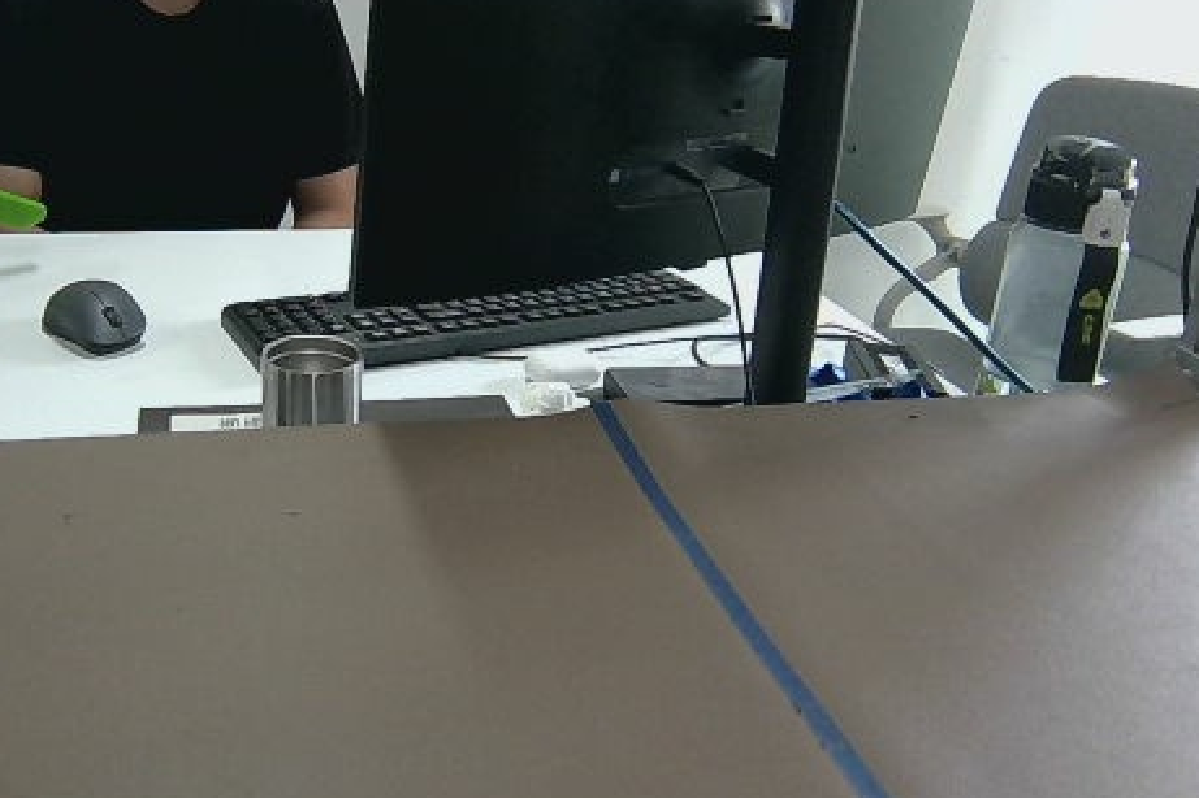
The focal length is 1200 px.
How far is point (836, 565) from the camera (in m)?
0.529
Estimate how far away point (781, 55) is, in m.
0.750
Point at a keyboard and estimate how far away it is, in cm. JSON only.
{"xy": [654, 297], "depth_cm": 110.6}
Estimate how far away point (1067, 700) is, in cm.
44.9
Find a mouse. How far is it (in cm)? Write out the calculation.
Position in the image: (94, 315)
Endpoints: (42, 317), (144, 317)
Size in the image = 144 - 42 = 102 px
Real size: about 8.6 cm
Distance from the camera = focal length * real size / size in the image = 1200 * 8.6 / 102 = 101.2 cm
